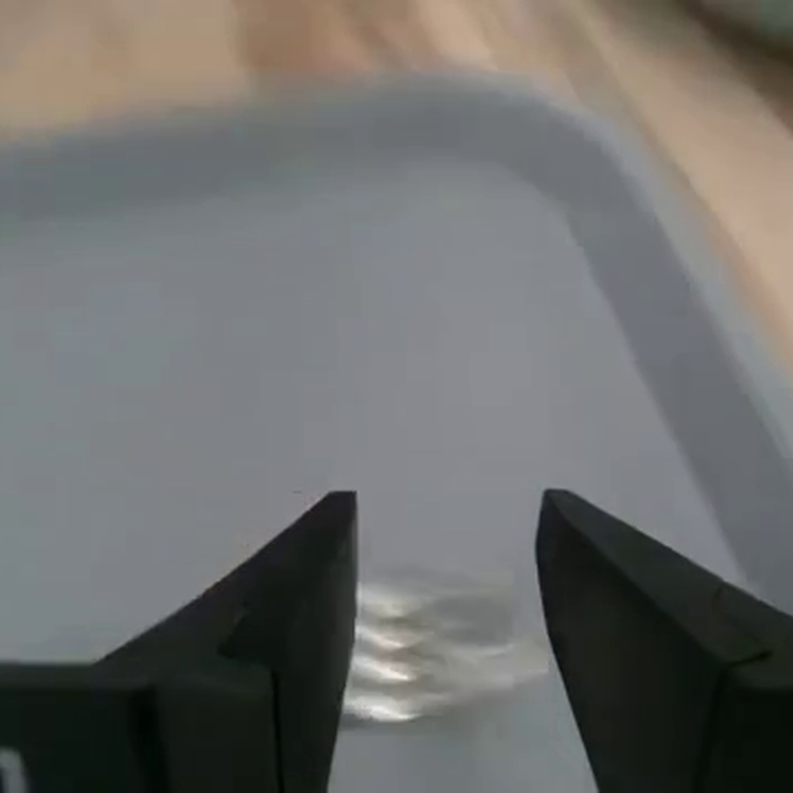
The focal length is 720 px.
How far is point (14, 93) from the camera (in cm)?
29.1
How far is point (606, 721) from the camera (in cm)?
8.0
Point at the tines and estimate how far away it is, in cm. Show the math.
Position in the image: (426, 639)
Opposite edges: (444, 571), (444, 714)
Apparent span = 714 − 571 = 143 px
Physical span ≈ 3.2 cm
Distance from the camera = focal length × physical span ÷ apparent span = 720 × 3.2 ÷ 143 = 16.1 cm
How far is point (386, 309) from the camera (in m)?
0.22
